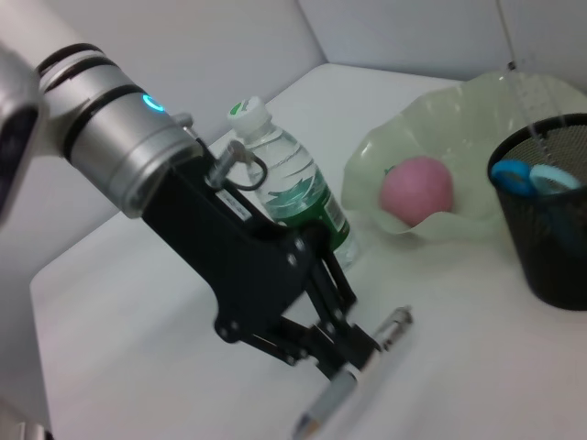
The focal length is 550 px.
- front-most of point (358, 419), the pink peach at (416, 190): point (358, 419)
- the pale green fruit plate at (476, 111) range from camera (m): 0.554
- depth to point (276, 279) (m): 0.311
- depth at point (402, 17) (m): 0.715
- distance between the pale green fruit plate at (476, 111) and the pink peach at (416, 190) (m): 0.135
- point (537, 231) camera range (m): 0.345
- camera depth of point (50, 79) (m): 0.313
